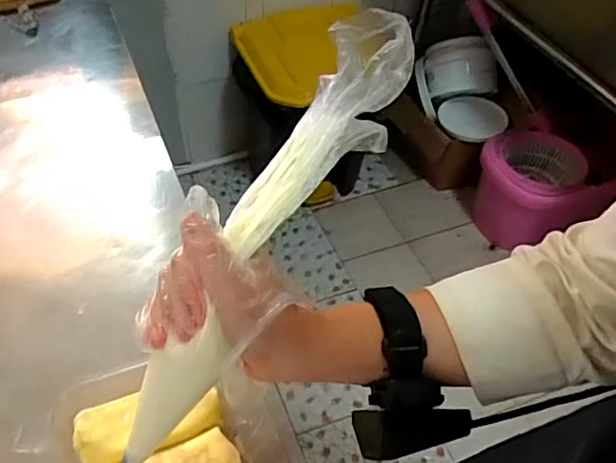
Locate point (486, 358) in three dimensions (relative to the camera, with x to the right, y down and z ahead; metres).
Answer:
(0.114, 0.083, 0.363)

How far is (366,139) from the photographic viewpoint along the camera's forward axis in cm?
40.4

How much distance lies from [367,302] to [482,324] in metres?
0.073

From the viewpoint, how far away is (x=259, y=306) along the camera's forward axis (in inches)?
12.42

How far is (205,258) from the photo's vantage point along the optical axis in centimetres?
31.4

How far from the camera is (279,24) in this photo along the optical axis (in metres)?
1.303

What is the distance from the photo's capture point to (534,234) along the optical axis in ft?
4.609

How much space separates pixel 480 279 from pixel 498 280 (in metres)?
0.012

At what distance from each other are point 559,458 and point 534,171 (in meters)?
1.186

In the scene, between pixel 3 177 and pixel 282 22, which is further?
pixel 282 22

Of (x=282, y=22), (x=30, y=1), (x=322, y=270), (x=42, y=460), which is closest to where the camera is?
(x=42, y=460)

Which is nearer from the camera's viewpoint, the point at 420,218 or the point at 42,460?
the point at 42,460

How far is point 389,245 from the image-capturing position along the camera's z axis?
1561 millimetres

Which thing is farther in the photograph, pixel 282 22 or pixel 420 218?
pixel 420 218

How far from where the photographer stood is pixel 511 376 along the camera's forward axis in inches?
14.31

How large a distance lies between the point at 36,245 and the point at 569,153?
4.413 ft

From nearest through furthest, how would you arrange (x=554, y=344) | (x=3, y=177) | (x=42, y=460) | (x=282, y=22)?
(x=554, y=344)
(x=42, y=460)
(x=3, y=177)
(x=282, y=22)

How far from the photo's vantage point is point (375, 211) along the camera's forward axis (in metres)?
1.588

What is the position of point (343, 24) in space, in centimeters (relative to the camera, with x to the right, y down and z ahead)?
(2.3, -13.7, 36.7)

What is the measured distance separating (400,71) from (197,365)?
9.61 inches

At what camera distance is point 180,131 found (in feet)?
5.188

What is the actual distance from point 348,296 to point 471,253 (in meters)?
0.385

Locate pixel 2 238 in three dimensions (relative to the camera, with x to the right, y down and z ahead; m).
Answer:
(-0.325, 0.008, 0.543)
